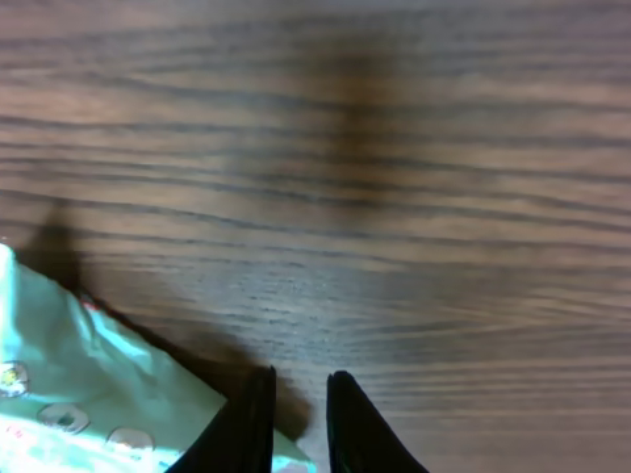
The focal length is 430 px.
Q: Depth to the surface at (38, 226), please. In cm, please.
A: 12.5 cm
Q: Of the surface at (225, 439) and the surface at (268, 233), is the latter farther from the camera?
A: Yes
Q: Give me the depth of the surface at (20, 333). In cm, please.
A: 11.3 cm
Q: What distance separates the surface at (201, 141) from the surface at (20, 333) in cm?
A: 7.2 cm
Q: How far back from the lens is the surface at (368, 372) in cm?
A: 14.4 cm
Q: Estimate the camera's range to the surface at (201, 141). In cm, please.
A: 11.4 cm
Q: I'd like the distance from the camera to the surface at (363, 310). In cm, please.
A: 13.4 cm
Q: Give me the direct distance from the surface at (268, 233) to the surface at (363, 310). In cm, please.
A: 3.9 cm
